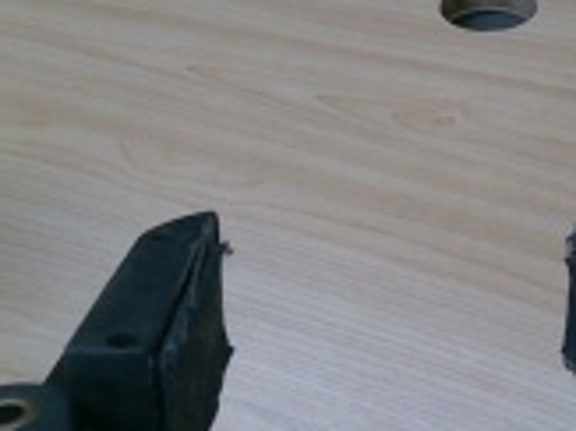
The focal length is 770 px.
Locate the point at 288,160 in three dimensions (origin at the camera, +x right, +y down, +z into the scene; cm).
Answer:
(0.1, -2.3, 32.6)

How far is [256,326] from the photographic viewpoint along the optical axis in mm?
266

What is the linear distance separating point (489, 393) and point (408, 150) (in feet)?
0.392

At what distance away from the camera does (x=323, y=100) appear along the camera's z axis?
35.3 centimetres

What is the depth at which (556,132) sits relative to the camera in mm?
314

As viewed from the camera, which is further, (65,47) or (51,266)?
(65,47)

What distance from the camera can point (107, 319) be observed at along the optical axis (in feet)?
0.252

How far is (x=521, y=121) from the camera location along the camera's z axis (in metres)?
0.322

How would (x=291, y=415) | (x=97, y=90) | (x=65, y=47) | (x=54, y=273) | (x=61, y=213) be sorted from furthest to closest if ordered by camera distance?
1. (x=65, y=47)
2. (x=97, y=90)
3. (x=61, y=213)
4. (x=54, y=273)
5. (x=291, y=415)

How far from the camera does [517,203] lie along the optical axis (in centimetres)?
28.9

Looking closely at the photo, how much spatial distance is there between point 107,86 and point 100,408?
0.333 m

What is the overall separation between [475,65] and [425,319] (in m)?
0.151

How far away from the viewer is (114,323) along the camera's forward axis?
0.076 m

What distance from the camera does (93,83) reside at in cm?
39.0

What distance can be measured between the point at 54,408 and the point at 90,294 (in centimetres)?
22.8

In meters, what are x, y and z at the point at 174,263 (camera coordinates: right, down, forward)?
(-0.013, 0.006, 0.089)

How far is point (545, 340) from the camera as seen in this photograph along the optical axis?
0.243 metres

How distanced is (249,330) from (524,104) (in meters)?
0.160

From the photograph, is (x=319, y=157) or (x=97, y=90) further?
(x=97, y=90)

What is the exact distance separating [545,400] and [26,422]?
19.5 centimetres

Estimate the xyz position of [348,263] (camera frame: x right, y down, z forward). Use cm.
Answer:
(2.2, 1.7, 28.0)

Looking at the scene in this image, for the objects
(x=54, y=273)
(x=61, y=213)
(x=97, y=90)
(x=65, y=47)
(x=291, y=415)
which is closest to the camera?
(x=291, y=415)

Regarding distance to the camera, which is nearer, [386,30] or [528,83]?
[528,83]
